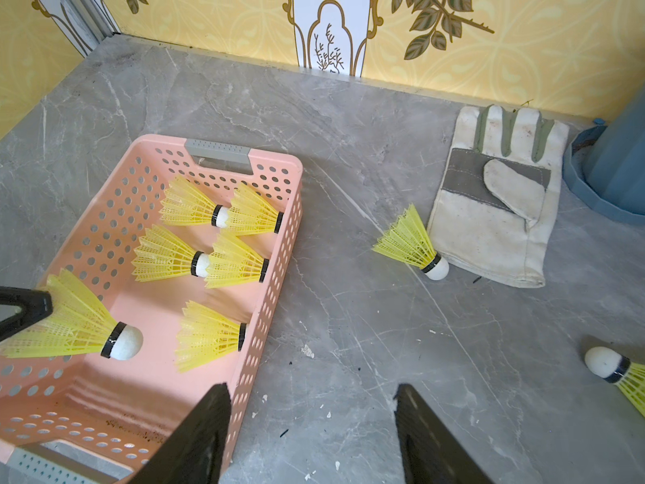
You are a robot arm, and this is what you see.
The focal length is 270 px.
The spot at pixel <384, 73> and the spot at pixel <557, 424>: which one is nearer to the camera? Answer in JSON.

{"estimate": "spot at pixel <557, 424>"}

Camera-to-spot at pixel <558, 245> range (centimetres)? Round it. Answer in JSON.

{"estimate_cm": 34}

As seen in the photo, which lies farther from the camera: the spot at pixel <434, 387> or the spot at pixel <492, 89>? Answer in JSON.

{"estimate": "spot at pixel <492, 89>"}

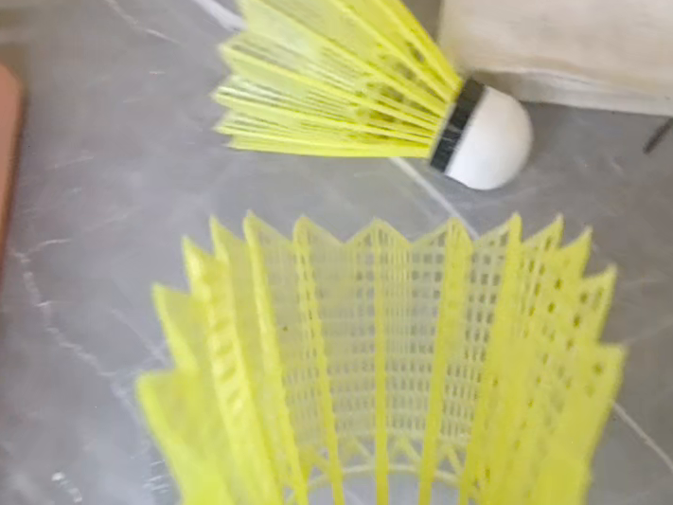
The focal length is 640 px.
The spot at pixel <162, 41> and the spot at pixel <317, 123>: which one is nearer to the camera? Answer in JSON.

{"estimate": "spot at pixel <317, 123>"}

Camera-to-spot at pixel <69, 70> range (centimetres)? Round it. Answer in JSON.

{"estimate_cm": 24}

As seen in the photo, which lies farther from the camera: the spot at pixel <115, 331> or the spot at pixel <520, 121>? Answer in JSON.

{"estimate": "spot at pixel <115, 331>"}

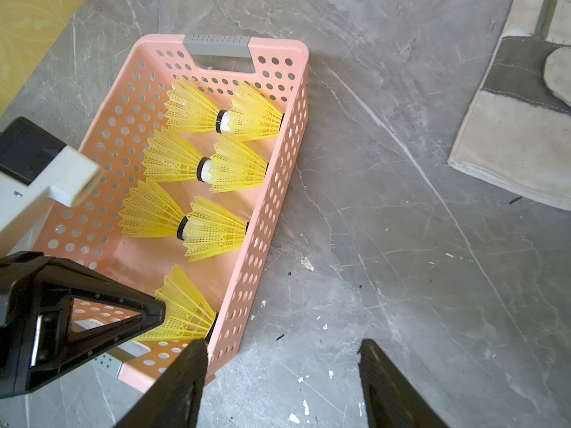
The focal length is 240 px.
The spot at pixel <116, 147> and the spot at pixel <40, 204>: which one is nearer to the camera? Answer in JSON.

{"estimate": "spot at pixel <40, 204>"}

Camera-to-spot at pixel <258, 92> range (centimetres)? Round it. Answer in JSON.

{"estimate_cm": 27}

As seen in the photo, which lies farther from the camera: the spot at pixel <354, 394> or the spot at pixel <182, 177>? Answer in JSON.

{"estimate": "spot at pixel <182, 177>"}

